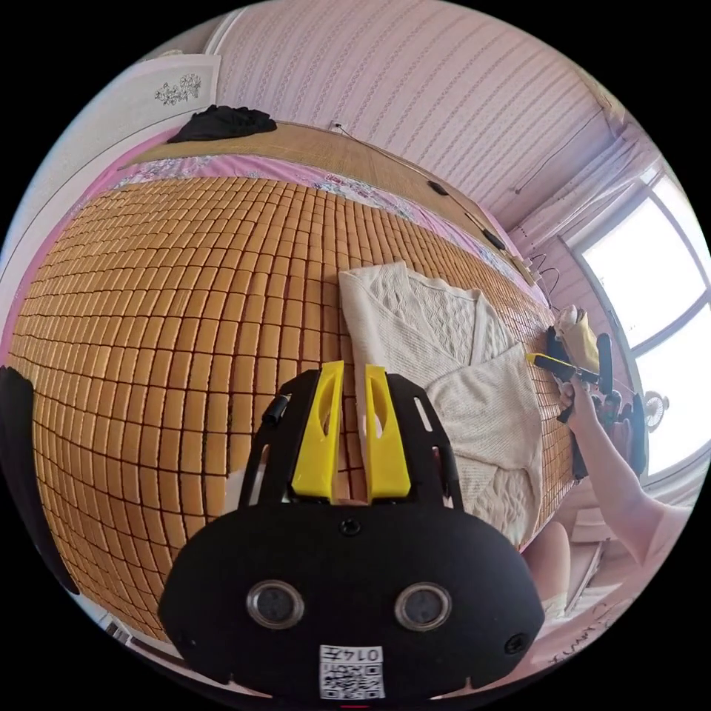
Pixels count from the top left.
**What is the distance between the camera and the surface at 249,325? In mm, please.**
223

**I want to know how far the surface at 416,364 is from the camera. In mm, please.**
298

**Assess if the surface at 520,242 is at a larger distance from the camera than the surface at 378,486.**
Yes.

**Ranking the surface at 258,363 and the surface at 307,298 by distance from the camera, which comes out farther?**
surface at 307,298

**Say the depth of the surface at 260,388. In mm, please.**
205

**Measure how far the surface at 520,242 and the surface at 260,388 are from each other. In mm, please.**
2182

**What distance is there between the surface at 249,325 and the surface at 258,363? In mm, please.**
48

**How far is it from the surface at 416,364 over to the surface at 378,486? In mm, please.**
253

